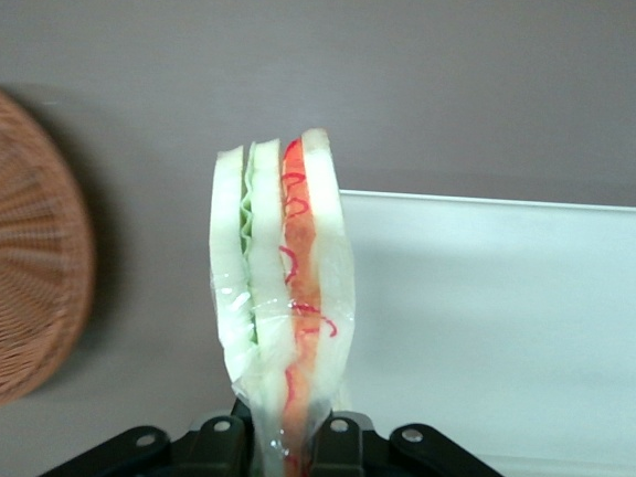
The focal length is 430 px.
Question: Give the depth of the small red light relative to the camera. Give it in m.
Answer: I can't answer that: there isn't a small red light in the photo.

Question: distance from camera to the wrapped sandwich? Give it in m.
Answer: Roughly 0.137 m

Question: Of the spot at pixel 286,216 and the reddish-brown wicker basket, which lies nearer to the camera?
Answer: The spot at pixel 286,216

Question: What's the distance between the spot at pixel 415,334 and the cream tray seen at 517,327? Give it in m.
Answer: Roughly 0.091 m

